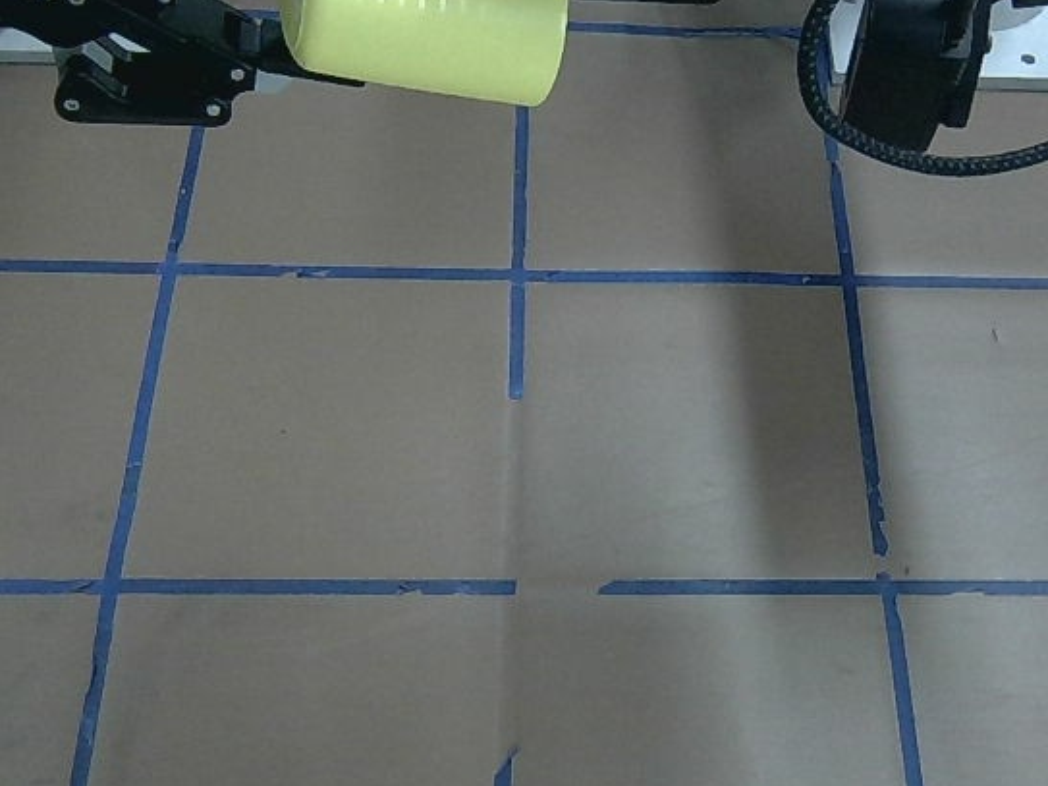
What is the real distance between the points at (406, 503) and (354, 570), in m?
0.055
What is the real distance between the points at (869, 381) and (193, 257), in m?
0.489
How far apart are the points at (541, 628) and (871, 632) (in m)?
0.208
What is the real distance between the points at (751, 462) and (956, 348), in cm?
17.7
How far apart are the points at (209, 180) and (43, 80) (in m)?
0.169
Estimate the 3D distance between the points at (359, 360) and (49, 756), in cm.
31.5
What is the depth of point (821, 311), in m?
0.968
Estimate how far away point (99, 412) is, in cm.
90.2
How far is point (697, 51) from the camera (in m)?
1.089
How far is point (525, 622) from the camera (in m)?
0.840
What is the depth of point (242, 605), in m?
0.838
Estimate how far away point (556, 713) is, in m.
0.807
